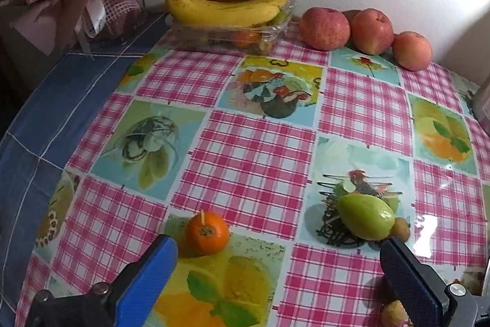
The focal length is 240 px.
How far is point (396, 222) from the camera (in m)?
0.203
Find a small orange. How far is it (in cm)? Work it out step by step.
Location: (207, 230)
Opposite edges: (192, 217), (222, 250)
Apparent size = √((222 - 192)² + (250 - 217)²) = 45 px
Physical size ≈ 3.5 cm
Distance = focal length × physical size / apparent size = 240 × 3.5 / 45 = 18.7 cm
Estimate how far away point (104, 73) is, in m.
0.313
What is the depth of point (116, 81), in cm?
30.2
